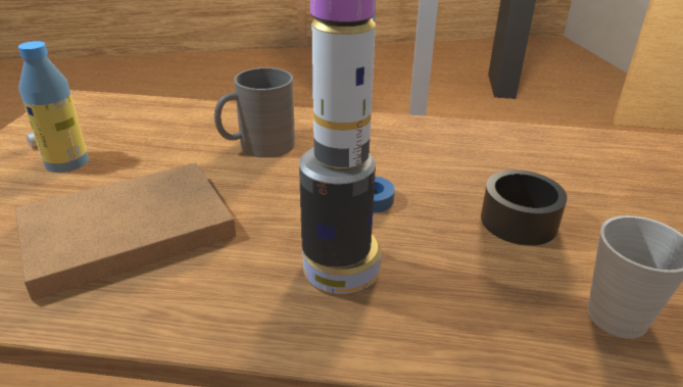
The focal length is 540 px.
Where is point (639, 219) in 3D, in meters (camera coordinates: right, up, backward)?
(0.294, -0.025, -0.526)

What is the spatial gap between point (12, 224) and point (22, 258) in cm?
11.7

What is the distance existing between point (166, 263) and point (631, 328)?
0.485 meters

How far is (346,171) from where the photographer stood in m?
0.502

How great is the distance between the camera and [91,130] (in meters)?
0.870

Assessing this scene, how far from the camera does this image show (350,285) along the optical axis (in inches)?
22.09

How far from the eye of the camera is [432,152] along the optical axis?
827 millimetres

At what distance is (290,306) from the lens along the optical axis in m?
0.557

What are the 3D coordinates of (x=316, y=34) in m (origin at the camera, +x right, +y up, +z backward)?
(-0.020, 0.130, -0.439)

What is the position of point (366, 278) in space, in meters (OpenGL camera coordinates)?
(0.026, -0.088, -0.565)

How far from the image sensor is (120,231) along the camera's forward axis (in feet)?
2.015

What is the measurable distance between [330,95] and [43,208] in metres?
0.404

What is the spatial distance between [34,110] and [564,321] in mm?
689

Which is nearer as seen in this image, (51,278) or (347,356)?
(347,356)

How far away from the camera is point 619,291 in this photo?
49.6 centimetres

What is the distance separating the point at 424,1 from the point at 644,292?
1.372 m

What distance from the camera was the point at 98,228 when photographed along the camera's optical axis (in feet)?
2.028

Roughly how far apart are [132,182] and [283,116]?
0.224 meters

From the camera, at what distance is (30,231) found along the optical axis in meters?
0.612
